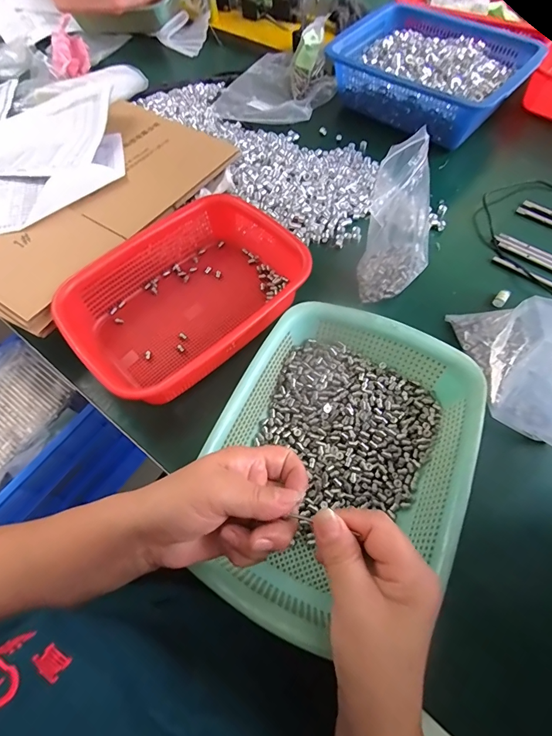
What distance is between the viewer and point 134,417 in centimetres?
45.6

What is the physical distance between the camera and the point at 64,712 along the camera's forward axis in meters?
0.19

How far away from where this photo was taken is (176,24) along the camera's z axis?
2.804ft

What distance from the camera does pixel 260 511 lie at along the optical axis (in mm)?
256

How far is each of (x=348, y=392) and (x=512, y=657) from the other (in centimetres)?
29.8

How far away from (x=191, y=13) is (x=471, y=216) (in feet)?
2.71

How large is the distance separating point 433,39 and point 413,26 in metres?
0.06

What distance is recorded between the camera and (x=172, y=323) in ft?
1.64

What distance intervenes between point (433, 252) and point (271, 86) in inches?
20.06

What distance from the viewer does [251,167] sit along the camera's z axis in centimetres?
62.2

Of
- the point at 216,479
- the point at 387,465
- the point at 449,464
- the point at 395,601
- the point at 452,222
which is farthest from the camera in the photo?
the point at 452,222

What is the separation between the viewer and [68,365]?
1.554 feet

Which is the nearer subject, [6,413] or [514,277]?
[514,277]

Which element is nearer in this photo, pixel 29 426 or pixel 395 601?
pixel 395 601

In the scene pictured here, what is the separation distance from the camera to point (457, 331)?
493 millimetres

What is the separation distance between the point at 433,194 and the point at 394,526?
1.838 feet

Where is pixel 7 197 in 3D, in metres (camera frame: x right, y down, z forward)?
(-0.386, -0.244, 0.528)

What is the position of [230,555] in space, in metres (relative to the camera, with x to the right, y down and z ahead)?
(-0.033, 0.133, 0.275)

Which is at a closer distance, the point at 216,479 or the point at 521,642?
the point at 216,479

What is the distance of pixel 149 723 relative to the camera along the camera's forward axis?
0.20 m

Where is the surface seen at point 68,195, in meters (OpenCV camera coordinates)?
(-0.291, -0.242, 0.519)

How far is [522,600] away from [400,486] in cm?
18.0

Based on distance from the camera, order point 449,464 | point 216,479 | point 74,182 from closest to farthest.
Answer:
point 216,479
point 449,464
point 74,182
